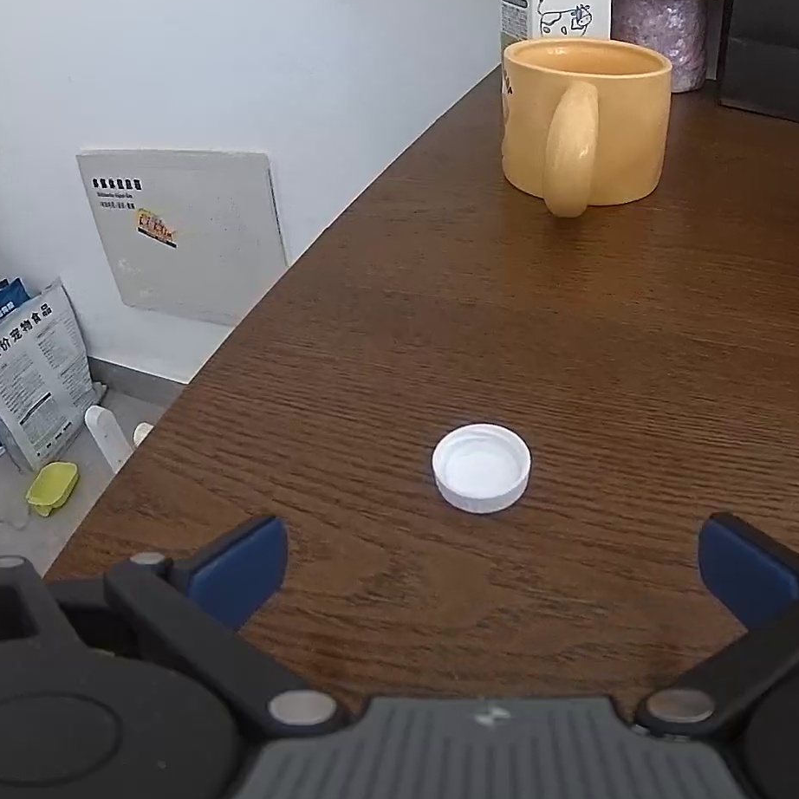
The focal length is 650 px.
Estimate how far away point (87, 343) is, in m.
1.268
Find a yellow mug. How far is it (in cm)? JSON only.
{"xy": [586, 107], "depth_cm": 29.0}
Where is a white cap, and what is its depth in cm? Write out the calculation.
Pixel: (480, 463)
Endpoints: (432, 468), (529, 468)
Span in pixels = 529 − 432 = 97 px
Actual span ≈ 3.0 cm
Distance from the camera = focal length × actual span / span in pixels = 650 × 3.0 / 97 = 20.1 cm
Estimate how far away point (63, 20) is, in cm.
75.8
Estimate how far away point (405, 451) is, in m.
0.217
